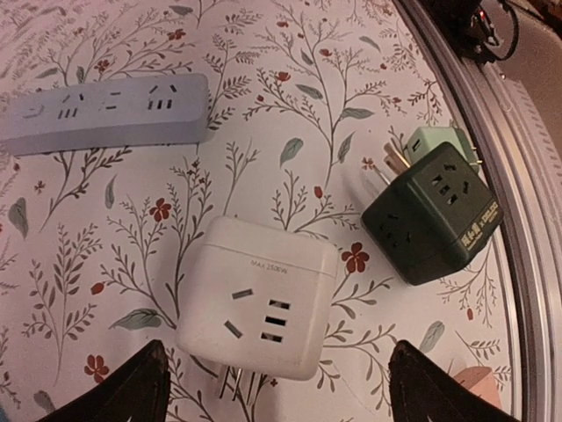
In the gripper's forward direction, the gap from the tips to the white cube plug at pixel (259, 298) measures 2.1 cm.
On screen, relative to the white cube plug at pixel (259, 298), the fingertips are lower.
